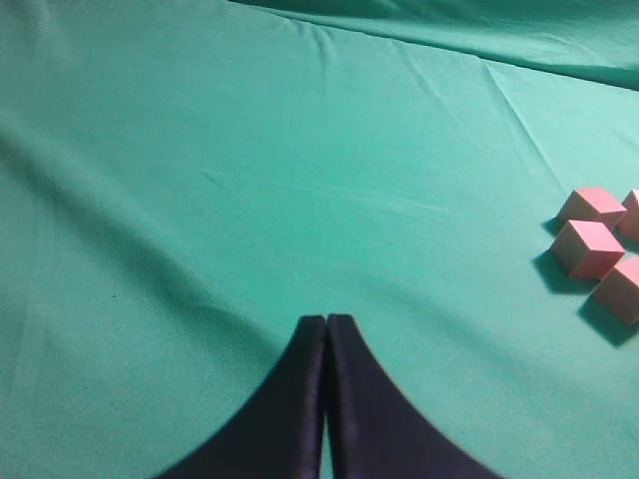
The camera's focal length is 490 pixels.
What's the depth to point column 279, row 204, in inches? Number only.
14
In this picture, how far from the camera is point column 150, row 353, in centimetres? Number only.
25
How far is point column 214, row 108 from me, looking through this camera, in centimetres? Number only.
45
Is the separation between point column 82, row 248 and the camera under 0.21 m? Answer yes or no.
no
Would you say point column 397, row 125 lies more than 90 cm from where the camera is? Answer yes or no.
no
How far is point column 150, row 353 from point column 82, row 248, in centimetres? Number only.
9
